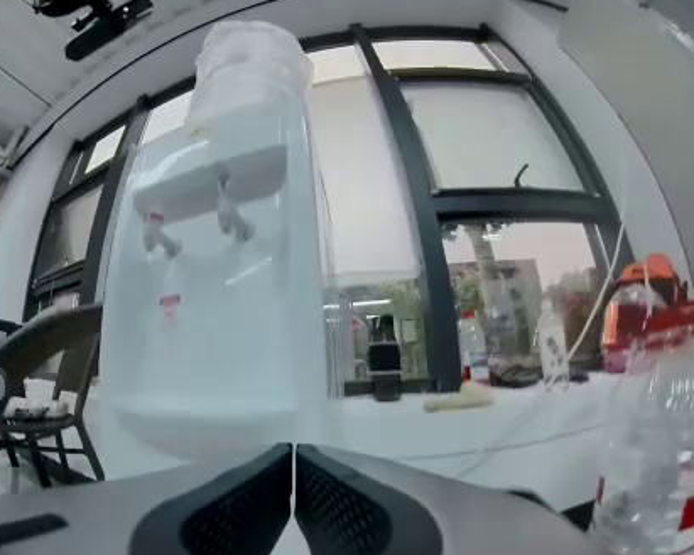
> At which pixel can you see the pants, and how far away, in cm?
The camera can't see the pants from here.
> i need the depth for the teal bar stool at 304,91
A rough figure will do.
I don't see the teal bar stool anywhere in the frame.
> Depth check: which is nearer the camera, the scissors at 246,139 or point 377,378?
I don't see any scissors in this image.
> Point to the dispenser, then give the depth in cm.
206,306, 26 cm
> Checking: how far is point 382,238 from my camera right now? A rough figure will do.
Roughly 97 cm
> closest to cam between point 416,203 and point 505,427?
Point 505,427
